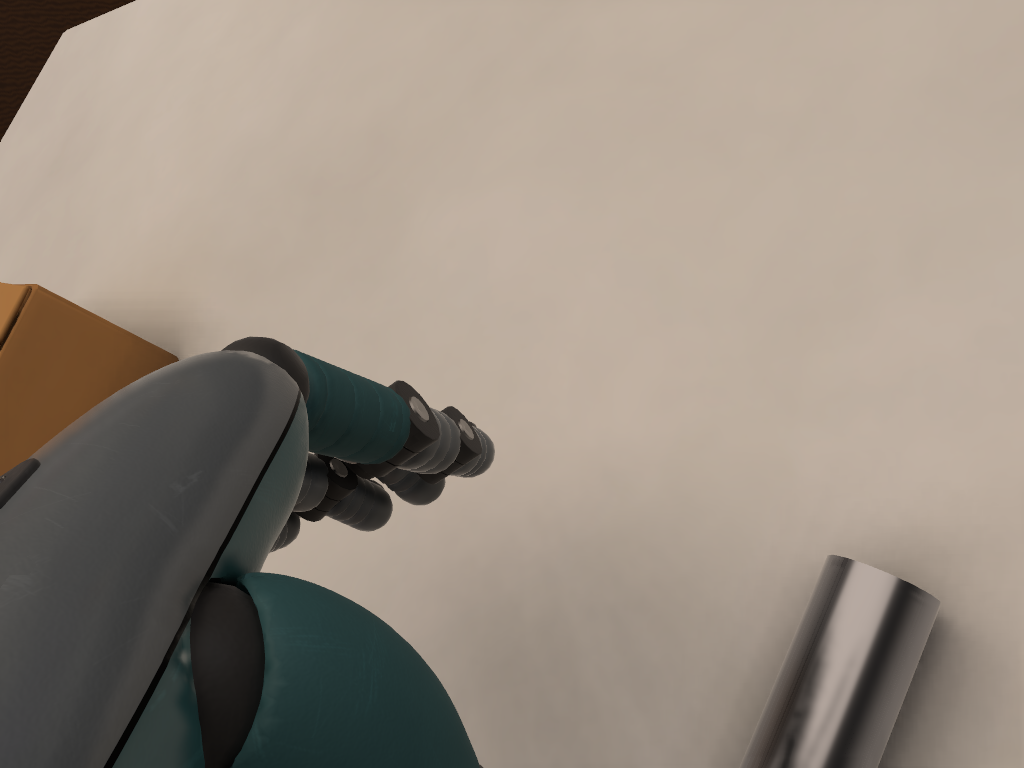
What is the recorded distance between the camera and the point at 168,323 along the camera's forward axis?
0.470 m

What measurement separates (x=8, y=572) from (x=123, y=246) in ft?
1.705

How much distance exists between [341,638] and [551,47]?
33.6 centimetres

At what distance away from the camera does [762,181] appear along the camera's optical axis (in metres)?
0.282

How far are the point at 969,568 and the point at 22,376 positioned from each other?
1.261 feet

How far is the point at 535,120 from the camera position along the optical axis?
36.3cm

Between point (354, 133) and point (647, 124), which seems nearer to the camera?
point (647, 124)

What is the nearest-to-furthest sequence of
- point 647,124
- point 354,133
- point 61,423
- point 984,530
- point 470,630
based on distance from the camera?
point 984,530 → point 470,630 → point 647,124 → point 61,423 → point 354,133

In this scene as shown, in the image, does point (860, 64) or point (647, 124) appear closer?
point (860, 64)

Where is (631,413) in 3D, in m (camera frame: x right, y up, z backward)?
(0.039, -0.010, -0.272)

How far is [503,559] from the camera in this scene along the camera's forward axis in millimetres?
276

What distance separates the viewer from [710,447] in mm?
251

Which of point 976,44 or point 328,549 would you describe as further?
point 328,549

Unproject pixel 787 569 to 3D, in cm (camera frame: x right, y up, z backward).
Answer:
(7.3, -4.9, -22.4)

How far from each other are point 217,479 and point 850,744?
0.147 meters

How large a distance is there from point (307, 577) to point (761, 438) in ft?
0.595

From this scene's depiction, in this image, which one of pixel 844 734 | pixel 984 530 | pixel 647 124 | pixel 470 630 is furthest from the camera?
pixel 647 124

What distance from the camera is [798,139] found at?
0.280 metres

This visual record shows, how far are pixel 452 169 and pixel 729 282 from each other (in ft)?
0.526

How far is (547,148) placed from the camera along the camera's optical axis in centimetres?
35.1

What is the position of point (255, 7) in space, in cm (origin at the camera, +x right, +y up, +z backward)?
(-18.1, 26.5, -59.1)

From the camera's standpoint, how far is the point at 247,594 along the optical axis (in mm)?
100

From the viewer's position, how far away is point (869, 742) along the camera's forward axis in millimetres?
180
